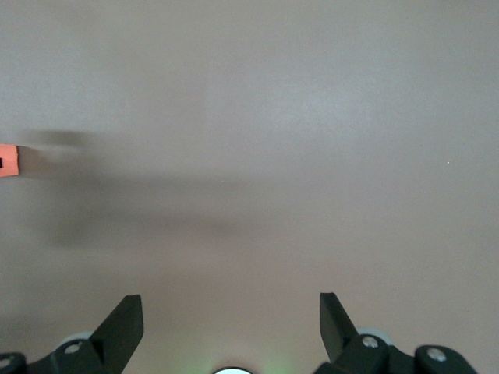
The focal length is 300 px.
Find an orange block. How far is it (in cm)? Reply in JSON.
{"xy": [9, 160], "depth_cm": 63.5}
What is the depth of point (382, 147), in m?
0.613
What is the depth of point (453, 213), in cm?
62.9
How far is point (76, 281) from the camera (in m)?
0.708
